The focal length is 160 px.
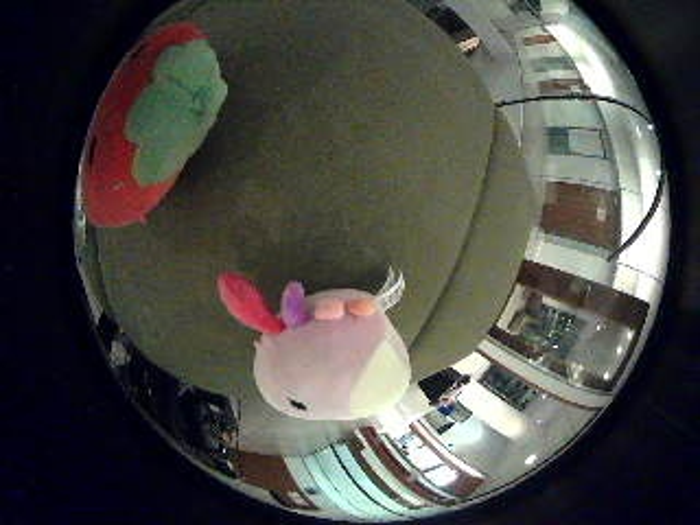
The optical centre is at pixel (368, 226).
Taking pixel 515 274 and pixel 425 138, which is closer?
pixel 425 138

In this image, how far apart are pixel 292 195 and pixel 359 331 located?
0.353ft

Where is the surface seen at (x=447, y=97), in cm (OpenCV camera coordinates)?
(10.6, -17.4, 17.7)

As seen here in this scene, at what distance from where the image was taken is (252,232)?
0.367ft

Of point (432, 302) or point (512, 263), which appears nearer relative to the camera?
point (432, 302)

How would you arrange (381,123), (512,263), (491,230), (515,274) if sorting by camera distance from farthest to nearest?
(515,274) > (512,263) > (491,230) > (381,123)

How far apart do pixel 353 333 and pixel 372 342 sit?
1.4 cm

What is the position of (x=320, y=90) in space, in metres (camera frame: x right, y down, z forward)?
(-0.043, -0.113, 0.112)

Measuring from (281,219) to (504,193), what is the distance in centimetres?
41.6

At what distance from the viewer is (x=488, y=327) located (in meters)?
0.510

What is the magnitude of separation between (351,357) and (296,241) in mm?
96

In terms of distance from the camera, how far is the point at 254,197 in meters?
0.108

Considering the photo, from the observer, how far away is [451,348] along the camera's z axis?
35.4 cm

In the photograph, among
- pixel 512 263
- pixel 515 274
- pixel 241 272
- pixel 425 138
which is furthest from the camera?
pixel 515 274

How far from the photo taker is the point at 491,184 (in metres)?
0.259

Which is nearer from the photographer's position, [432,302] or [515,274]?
[432,302]

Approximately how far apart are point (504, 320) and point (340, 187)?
1835 millimetres

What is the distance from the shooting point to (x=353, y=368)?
6.7 cm

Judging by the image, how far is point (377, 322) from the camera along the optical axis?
9.0 centimetres

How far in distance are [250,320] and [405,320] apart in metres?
0.213

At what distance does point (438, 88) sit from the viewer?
16.7 centimetres

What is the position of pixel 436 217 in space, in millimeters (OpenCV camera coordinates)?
(84, -6, 201)

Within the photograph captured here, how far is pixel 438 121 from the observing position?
17.6cm
